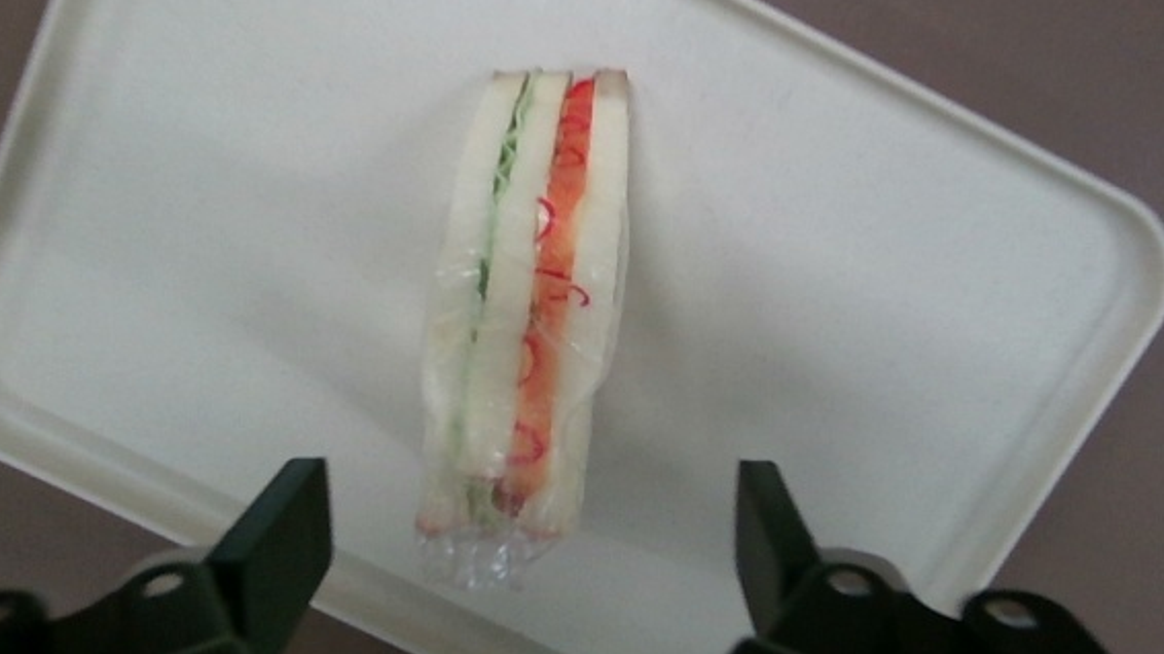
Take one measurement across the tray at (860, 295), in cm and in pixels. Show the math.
Real span ≈ 38.3 cm
Edges: (31, 52), (1006, 554)
Span in the image = √((1006 - 31)² + (554 - 52)²) = 1097 px
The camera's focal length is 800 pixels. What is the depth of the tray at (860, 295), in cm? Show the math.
Depth = focal length × real span / span in the image = 800 × 38.3 / 1097 = 27.9 cm
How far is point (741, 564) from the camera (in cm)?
14.4
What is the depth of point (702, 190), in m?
0.274
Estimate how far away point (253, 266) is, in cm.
28.5
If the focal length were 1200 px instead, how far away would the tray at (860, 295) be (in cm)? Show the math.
Depth = focal length × real span / span in the image = 1200 × 38.3 / 1097 = 41.9 cm
